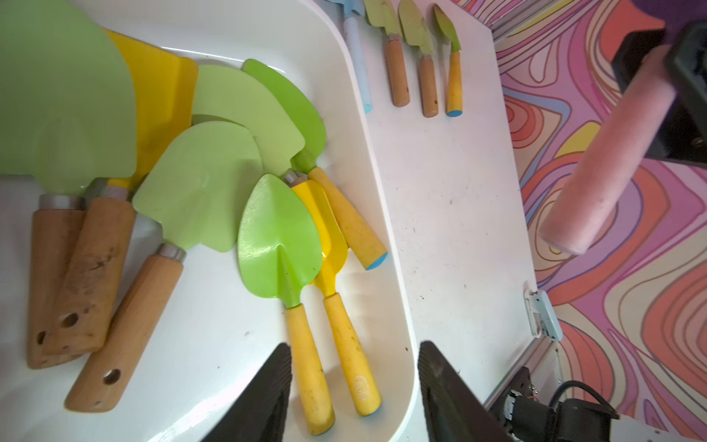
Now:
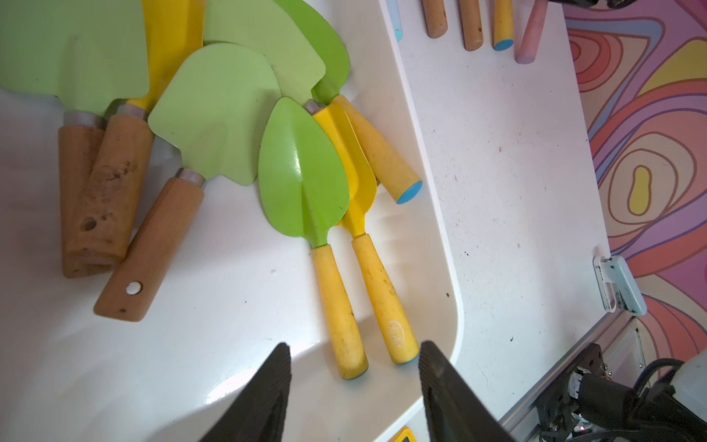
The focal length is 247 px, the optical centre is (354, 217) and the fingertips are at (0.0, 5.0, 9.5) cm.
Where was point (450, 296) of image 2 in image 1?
[408, 350]
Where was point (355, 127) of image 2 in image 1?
[330, 200]
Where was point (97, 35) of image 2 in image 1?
[83, 115]
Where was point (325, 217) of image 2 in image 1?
[299, 279]
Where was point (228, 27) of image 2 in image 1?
[214, 103]
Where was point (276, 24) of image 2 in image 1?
[260, 101]
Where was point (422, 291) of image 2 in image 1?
[384, 345]
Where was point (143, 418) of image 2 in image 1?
out of view
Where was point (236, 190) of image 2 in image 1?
[214, 256]
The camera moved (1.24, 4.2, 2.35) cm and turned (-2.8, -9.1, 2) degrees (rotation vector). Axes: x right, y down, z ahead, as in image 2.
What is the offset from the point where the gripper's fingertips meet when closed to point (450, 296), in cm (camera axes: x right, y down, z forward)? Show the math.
Match in image 1: (408, 350)
Lens distortion: small, but non-square pixels can throw off triangulation
Depth ≈ 19.7 cm
Right of the camera ≈ 7.7 cm
Down from the camera ≈ 5.9 cm
From the fingertips = (right, down, depth) − fingertips = (7.7, 5.9, 19.7) − (0.0, 5.0, 9.5) = (7.7, 0.9, 10.2) cm
Between the fingers? no
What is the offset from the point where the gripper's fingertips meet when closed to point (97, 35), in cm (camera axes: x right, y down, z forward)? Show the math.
Match in image 1: (83, 115)
Lens distortion: small
With the camera's turn undone = (83, 115) rotated by (2.8, 9.1, -2) degrees = (150, 124)
Disparity in y = 124 − 35 = 89 px
Pixels from centre = 124 − 217 = -93 px
Depth = (focal length × move down − pixels from centre × move ahead) ÷ disparity = (247 × 4.2 − (-93) × 2.35) ÷ 89 = (1037.4 − (-218.55)) ÷ 89 = 1255.95 ÷ 89 = 14.1 cm
Right of the camera ≈ -14.7 cm
Down from the camera ≈ -9.8 cm
From the fingertips = (right, down, depth) − fingertips = (-14.7, -9.8, 14.1) − (0.0, 5.0, 9.5) = (-14.7, -14.8, 4.6) cm
Between the fingers? no
